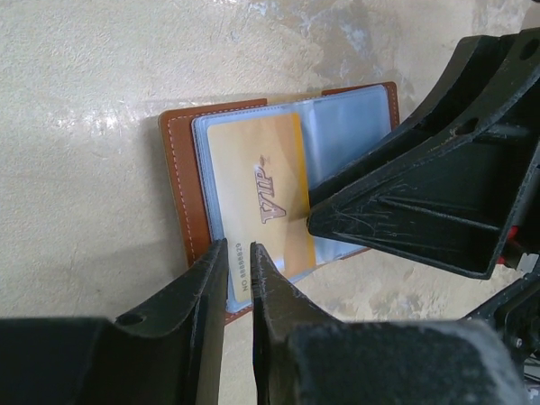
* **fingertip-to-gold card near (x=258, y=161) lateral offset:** right 0.9 cm
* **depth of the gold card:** 16.5 cm
